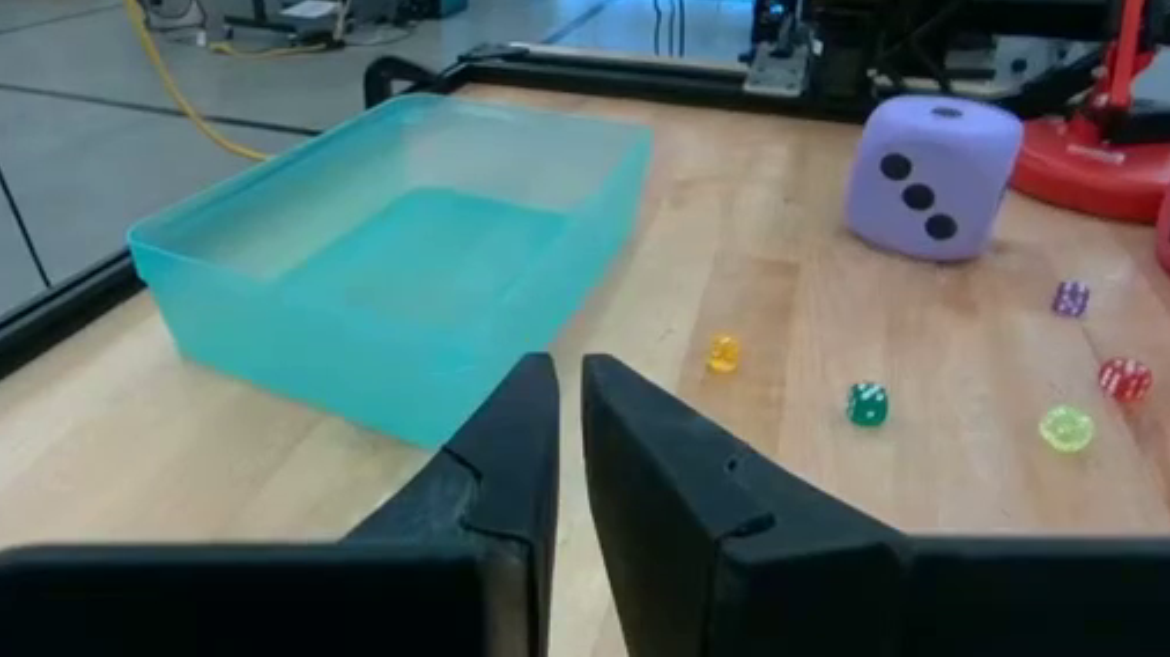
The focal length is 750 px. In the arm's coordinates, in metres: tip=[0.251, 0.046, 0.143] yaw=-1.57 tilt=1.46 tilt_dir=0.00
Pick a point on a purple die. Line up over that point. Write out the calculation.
Purple die: at (942, 144)
Where the gripper would land: below the picture
Offset right in the picture ≈ 0.234 m
Offset up in the picture ≈ 0.307 m
Picture right, in the arm's axes = (cos(yaw), sin(yaw)) = (cos(-1.57), sin(-1.57)) = (0.001, -1.000)
Picture up, in the arm's axes = (-sin(yaw), cos(yaw)) = (1.000, 0.001)
Move = offset right × picture right + offset up × picture up = 0.234 × (0.001, -1.000) + 0.307 × (1.000, 0.001) = (0.307, -0.234) m
New position = tip + move = (0.251, 0.046) + (0.307, -0.234) = (0.558, -0.188) m
Length of the move = √(0.307² + (-0.234)²) = 0.386 m
Already lined up (within 0.02 m)? 0.386 ≥ 0.02, so no
